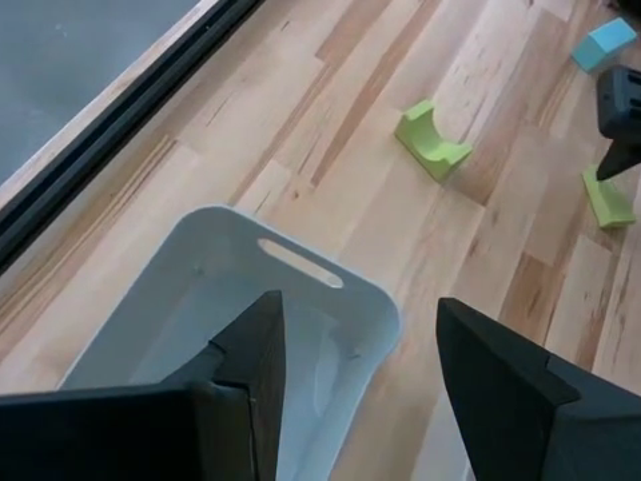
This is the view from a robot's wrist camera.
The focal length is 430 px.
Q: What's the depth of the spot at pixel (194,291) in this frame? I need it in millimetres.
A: 301
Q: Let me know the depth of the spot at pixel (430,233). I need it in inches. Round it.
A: 14
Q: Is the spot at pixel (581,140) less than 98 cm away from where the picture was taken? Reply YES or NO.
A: YES
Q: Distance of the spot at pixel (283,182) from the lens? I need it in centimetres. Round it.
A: 35
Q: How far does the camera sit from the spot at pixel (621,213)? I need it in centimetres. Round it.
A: 38
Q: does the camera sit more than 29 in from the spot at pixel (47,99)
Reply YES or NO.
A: YES
